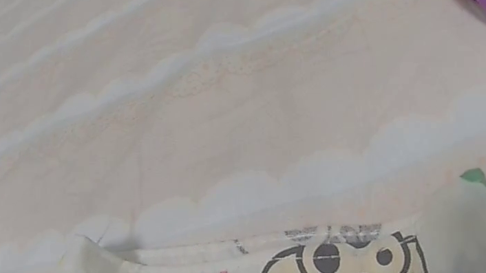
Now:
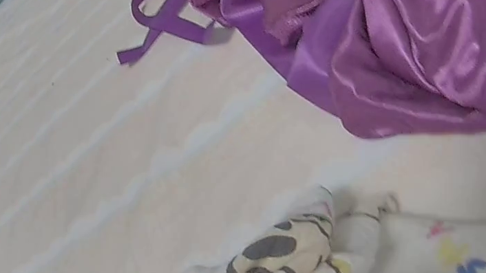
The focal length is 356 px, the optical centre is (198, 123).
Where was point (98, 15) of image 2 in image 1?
out of view
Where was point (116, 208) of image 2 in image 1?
[132, 89]
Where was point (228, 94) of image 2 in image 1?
out of view
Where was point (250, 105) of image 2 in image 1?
out of view
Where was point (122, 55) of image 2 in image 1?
out of view
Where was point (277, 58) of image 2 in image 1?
out of view
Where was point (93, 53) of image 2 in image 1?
out of view
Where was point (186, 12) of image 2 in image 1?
out of view
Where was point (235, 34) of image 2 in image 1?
out of view
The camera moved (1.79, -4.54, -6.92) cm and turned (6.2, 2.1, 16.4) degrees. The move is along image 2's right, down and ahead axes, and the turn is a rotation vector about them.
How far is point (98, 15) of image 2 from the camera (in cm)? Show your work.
Same point in image 1: out of view, so can't triangulate
Depth ≈ 43.3 cm
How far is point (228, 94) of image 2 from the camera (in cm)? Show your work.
Same point in image 1: out of view, so can't triangulate
Depth ≈ 22.7 cm
